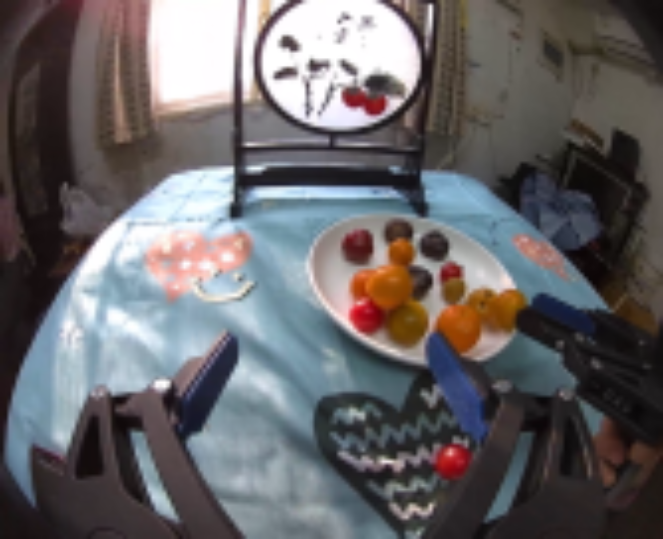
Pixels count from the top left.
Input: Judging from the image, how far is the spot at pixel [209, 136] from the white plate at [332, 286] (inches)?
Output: 38.9
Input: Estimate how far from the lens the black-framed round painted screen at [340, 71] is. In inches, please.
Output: 13.6
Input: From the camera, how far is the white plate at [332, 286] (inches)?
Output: 10.8
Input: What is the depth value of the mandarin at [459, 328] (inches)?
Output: 7.9
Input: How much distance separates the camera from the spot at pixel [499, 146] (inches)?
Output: 41.0
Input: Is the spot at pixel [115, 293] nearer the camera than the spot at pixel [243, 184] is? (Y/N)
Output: Y.
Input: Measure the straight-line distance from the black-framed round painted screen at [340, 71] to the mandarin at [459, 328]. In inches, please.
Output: 16.7
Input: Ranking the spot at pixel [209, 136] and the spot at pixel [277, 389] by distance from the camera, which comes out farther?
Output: spot at pixel [209, 136]
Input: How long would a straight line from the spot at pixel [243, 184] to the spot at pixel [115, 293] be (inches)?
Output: 11.5
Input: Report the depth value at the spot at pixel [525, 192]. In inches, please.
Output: 34.9
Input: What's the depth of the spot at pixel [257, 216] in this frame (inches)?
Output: 15.7
